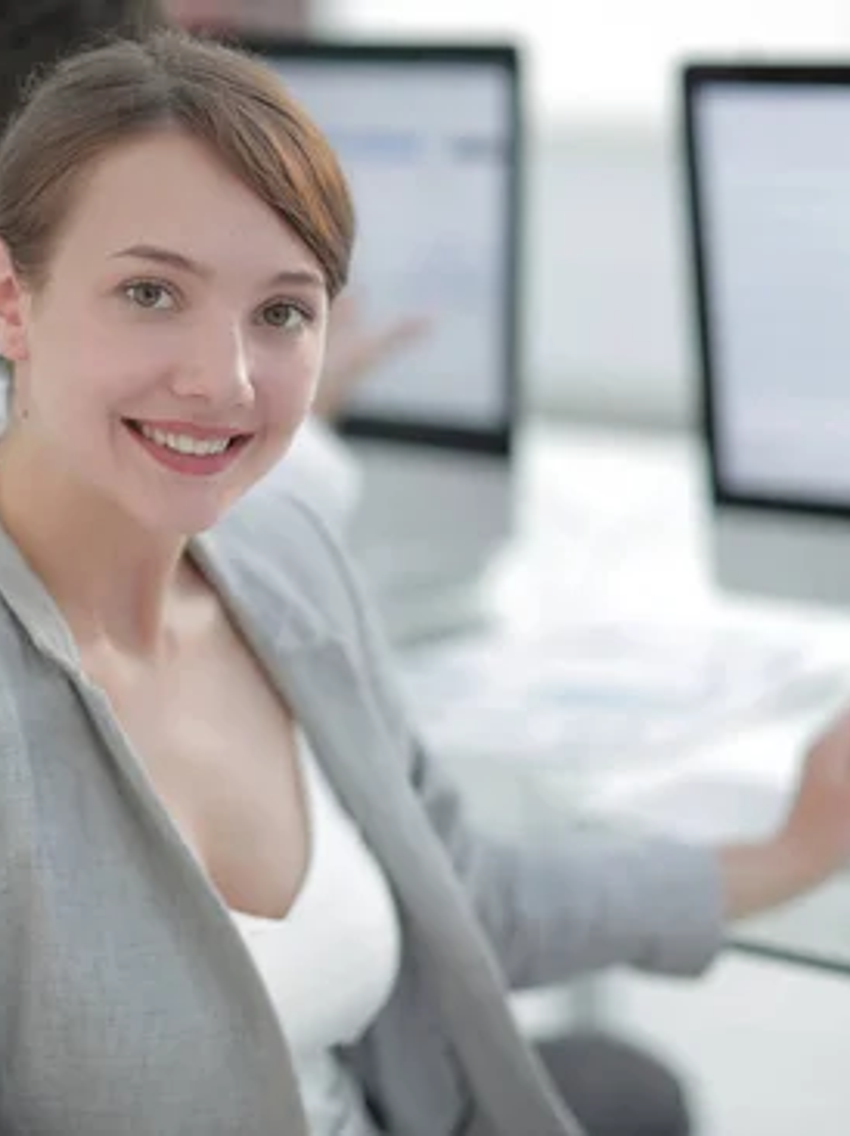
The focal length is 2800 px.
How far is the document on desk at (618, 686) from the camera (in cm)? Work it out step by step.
Edges: (416, 718), (836, 675)
Actual size: about 35.6 cm
Apparent size = sqrt((836 - 416)^2 + (718 - 675)^2) = 422 px
Distance from the camera = focal length * actual size / apparent size = 2800 * 35.6 / 422 = 236.2 cm
